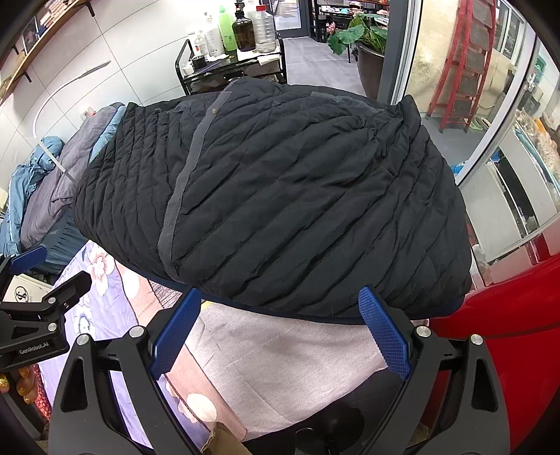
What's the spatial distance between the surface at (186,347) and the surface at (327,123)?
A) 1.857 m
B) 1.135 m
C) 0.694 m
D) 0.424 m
D)
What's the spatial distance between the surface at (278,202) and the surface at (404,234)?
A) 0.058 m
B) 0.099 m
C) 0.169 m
B)
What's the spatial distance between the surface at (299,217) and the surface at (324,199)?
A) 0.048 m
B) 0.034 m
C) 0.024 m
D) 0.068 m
C)
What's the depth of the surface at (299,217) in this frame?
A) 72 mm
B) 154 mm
B)
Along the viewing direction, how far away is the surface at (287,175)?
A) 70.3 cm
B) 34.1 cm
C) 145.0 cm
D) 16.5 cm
D)
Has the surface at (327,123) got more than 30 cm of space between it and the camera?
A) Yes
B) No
B)
